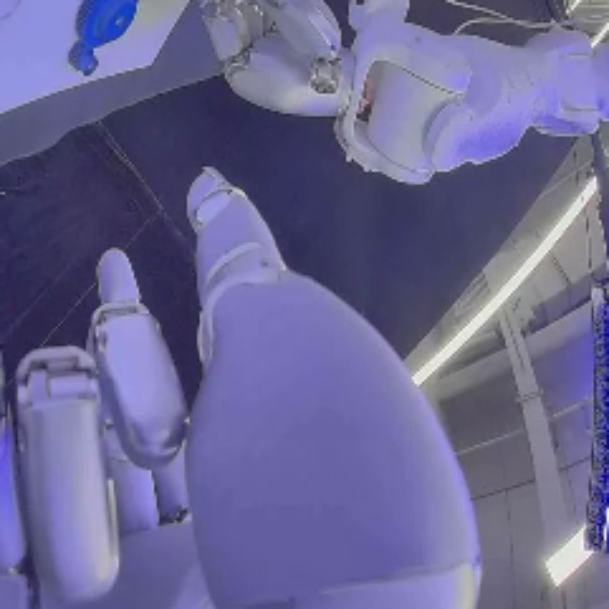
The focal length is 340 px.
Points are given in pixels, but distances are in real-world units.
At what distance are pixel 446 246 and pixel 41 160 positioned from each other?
136.1 cm

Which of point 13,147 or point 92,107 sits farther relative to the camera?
point 92,107

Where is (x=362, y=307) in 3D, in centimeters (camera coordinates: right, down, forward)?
(22.1, 0.7, 130.2)

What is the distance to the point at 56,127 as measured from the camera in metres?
0.274

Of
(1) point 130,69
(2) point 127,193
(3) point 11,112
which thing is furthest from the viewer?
(2) point 127,193

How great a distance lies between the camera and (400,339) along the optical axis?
1390 mm

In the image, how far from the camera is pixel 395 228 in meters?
1.222

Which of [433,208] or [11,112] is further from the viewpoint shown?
[433,208]

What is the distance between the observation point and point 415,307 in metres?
1.358

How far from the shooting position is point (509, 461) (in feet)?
7.809

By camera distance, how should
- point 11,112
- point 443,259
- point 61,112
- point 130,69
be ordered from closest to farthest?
point 11,112 < point 61,112 < point 130,69 < point 443,259

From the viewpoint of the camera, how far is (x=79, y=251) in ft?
2.287

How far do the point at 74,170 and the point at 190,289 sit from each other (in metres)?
0.424

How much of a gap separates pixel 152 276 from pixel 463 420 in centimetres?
282.5

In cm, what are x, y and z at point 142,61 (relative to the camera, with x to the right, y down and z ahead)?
(-18.2, -24.1, 34.0)

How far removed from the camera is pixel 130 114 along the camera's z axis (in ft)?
2.741

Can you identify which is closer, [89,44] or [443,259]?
[89,44]

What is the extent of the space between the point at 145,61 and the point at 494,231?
4.504 feet

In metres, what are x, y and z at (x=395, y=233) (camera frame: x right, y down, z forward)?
(0.334, -0.202, 1.229)

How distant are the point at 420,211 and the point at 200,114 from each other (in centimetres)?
80.2

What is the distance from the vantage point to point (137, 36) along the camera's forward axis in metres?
0.288

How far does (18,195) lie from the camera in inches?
23.04

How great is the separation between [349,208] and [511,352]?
2.060 meters
